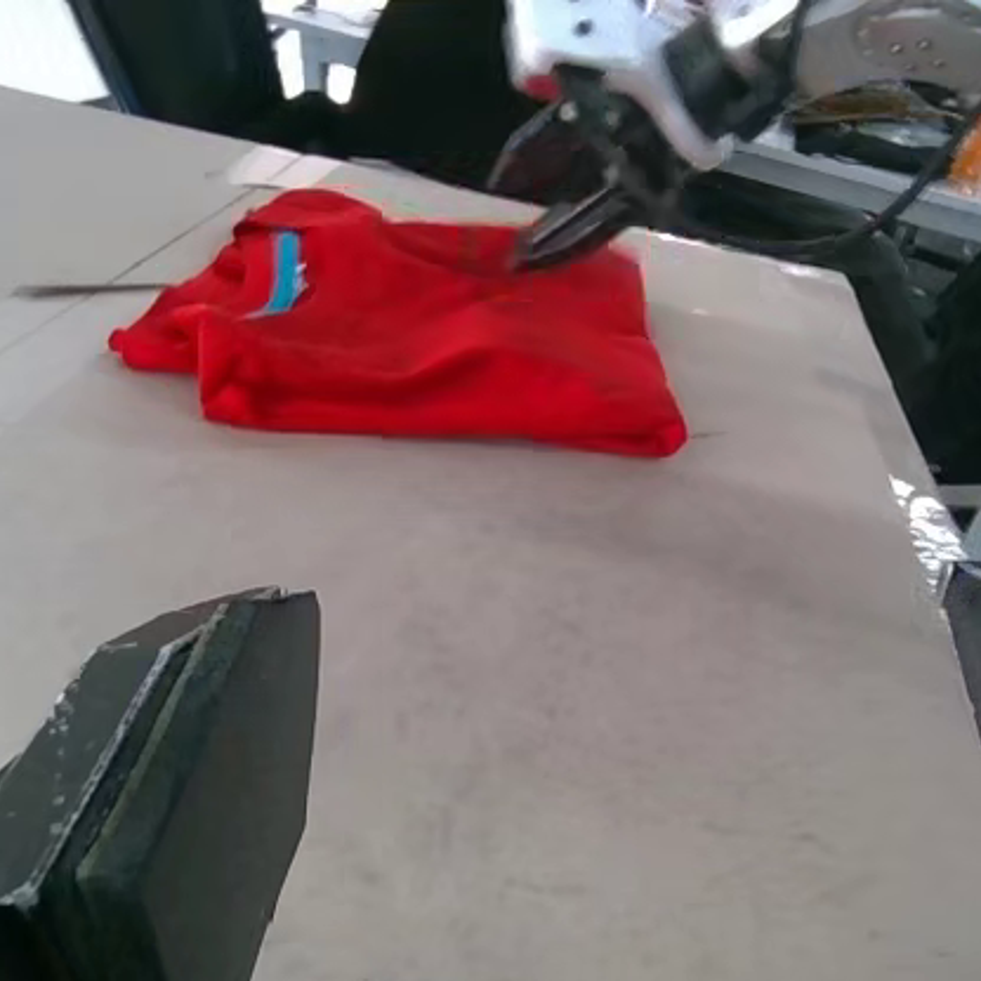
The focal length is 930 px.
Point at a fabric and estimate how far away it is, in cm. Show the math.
Location: (336, 319)
Endpoints: (157, 301), (646, 335)
Size in the image = √((646 - 157)² + (335 - 301)²) = 490 px
True size ≈ 21.5 cm
Distance = focal length · true size / size in the image = 930 · 21.5 / 490 = 40.8 cm
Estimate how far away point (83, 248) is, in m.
0.467
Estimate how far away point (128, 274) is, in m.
0.450
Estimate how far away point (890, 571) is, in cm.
34.5
